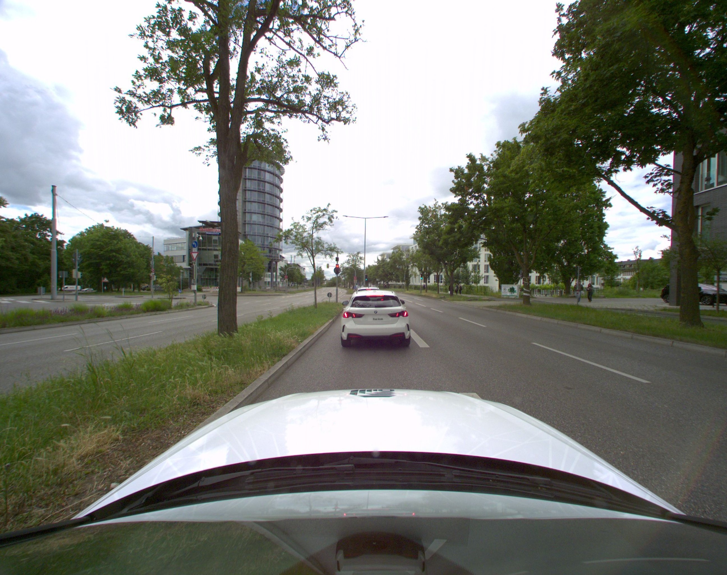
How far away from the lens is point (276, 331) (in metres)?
8.06

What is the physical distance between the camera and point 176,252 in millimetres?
77288

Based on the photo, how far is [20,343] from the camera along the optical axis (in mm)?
8219

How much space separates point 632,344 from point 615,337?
3.13ft

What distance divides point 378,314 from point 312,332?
2691 millimetres

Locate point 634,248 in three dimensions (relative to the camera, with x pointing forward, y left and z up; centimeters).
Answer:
(3137, -3062, 429)

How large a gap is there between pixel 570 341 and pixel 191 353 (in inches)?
350

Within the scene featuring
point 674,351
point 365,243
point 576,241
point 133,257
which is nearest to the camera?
point 674,351

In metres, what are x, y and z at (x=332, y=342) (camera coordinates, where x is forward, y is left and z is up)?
(7.64, 1.02, -1.56)

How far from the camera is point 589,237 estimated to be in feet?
92.5

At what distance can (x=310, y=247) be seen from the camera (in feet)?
51.4

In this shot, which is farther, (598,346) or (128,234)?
(128,234)

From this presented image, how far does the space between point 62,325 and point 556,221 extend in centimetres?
2516

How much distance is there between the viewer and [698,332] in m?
6.84

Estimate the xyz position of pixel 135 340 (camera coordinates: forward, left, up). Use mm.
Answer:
(8188, 7012, -1631)

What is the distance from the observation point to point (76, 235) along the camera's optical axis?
5478 centimetres

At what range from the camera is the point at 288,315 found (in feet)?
41.1

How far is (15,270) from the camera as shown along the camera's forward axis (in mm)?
46699

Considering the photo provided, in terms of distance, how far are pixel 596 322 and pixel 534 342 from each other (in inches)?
171

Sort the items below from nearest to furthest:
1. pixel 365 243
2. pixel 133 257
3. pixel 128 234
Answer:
pixel 365 243 → pixel 133 257 → pixel 128 234

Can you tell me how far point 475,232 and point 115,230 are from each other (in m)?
61.2

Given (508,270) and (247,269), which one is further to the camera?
(247,269)

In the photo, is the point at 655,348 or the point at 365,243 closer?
the point at 655,348
